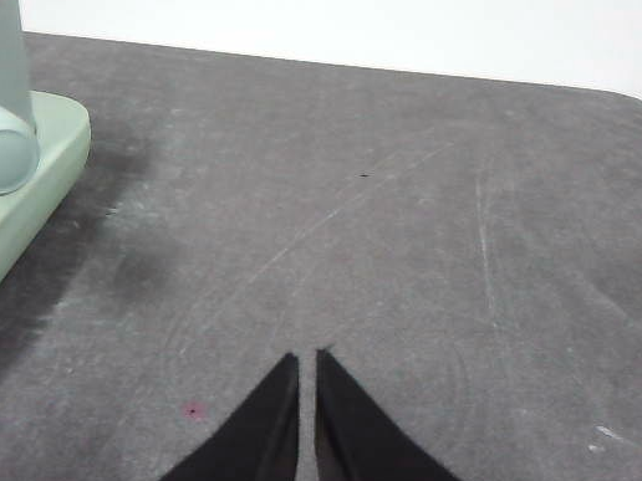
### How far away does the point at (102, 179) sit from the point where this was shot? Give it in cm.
About 40.0 centimeters.

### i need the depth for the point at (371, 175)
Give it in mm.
The point at (371, 175) sits about 455 millimeters away.

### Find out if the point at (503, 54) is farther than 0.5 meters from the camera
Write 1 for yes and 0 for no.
1

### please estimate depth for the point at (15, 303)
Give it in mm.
Roughly 287 millimeters.

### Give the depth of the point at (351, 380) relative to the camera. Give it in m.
0.107 meters or so.

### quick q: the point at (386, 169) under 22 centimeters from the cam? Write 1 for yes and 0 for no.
0

